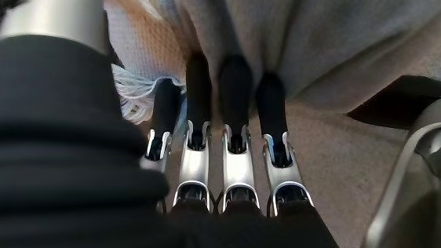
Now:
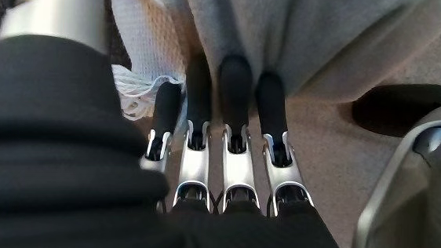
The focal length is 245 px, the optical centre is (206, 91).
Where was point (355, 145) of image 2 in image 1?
[342, 136]
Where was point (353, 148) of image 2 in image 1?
[341, 139]
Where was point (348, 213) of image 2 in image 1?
[335, 199]
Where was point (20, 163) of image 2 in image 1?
on the gripper
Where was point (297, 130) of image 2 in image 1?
[287, 122]
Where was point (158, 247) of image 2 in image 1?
on the gripper
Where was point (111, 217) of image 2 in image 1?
on the gripper
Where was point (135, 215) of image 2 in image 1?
on the gripper
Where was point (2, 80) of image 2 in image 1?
on the gripper
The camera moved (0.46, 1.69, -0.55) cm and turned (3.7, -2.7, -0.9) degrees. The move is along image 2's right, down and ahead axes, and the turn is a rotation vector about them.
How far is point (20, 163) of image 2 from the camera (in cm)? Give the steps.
Match in image 1: it moves with the camera, so can't triangulate
Depth by eye: about 4.3 cm
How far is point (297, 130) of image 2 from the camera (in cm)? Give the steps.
Match in image 1: (287, 122)
Lens distortion: small
With the camera's turn undone = (287, 122) rotated by (-3.7, 2.7, 0.9) degrees = (300, 140)
Disparity in y = 140 - 130 = 10 px
Pixels from centre = 140 - 91 = 49 px
Depth = (focal length * move down - pixels from centre * move ahead) / disparity = (245 * 1.69 - 49 * (-0.55)) / 10 = (414.05 - (-26.95)) / 10 = 441 / 10 = 44.1 cm
